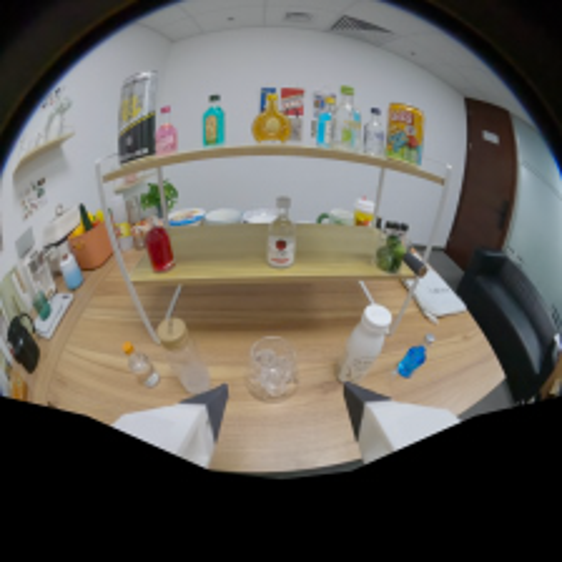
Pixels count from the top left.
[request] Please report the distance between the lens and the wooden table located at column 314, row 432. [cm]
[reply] About 26.5 centimetres
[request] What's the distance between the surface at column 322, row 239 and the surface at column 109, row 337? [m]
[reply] About 0.513 metres
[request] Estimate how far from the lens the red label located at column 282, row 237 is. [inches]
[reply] About 11.2 inches
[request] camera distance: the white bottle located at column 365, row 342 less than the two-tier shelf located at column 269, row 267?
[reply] Yes
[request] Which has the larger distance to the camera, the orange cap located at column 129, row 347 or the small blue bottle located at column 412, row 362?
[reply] The small blue bottle
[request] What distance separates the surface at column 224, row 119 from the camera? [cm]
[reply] About 27.4 centimetres
